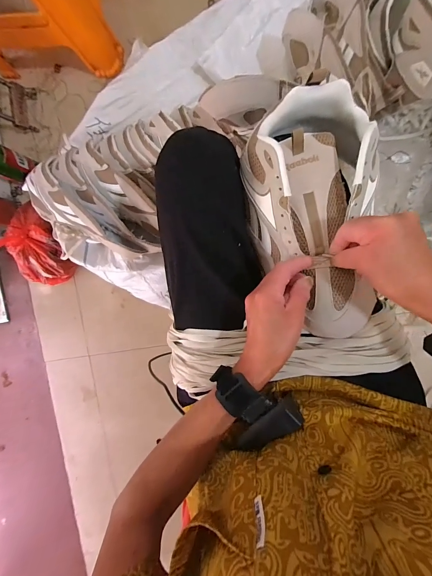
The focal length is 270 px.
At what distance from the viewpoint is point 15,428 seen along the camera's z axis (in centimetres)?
79.1

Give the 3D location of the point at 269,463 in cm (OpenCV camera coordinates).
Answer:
(4.8, 15.6, 24.3)

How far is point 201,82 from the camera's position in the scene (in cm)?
63.7

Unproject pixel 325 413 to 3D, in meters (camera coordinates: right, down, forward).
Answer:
(0.114, 0.131, 0.284)

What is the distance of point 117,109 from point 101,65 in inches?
8.75

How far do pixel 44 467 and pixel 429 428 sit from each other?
3.530ft

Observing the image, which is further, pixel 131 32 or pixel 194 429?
pixel 131 32

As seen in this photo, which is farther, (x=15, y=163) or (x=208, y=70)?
(x=15, y=163)

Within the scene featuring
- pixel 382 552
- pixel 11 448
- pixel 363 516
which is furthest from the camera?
pixel 11 448

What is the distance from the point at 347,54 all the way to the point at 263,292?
488mm

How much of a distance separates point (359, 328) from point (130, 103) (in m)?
0.65

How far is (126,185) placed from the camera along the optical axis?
0.49 m

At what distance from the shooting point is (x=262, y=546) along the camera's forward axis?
178 millimetres

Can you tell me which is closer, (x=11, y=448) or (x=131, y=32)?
(x=131, y=32)

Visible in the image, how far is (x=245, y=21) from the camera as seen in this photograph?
56.4 centimetres

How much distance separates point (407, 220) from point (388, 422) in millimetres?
206

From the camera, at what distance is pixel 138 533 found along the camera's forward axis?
24.1 cm

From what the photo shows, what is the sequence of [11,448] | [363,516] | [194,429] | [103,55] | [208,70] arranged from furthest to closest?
1. [11,448]
2. [103,55]
3. [208,70]
4. [194,429]
5. [363,516]

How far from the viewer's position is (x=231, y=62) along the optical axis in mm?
581

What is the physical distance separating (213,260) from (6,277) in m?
0.81

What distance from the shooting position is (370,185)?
0.932ft

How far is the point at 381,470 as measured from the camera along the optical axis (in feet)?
0.81

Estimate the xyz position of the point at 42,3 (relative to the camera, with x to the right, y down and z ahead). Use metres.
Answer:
(-0.348, -0.571, 0.549)
